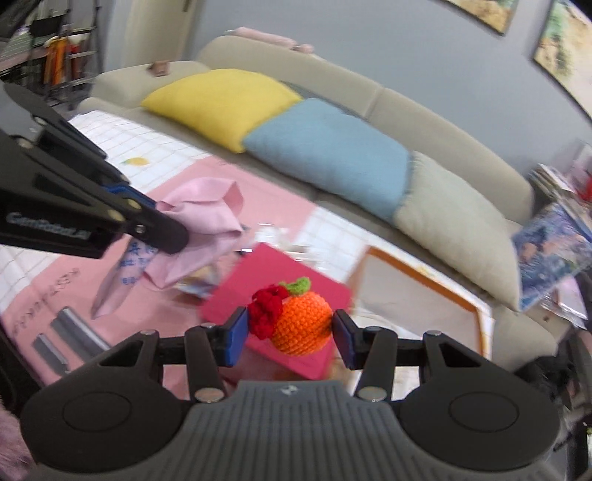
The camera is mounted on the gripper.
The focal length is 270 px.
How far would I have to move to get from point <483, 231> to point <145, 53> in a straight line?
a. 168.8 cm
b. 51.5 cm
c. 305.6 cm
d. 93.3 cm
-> c.
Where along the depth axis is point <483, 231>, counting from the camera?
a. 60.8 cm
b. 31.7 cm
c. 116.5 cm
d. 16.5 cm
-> a.
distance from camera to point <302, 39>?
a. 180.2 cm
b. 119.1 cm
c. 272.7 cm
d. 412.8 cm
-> b.
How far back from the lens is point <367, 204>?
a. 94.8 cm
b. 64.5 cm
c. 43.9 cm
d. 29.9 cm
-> b.
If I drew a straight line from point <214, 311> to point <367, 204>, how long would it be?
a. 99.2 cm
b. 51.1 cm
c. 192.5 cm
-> b.
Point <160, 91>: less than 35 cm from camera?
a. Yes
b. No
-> b.
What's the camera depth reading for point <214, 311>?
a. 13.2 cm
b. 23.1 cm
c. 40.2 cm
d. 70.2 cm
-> b.
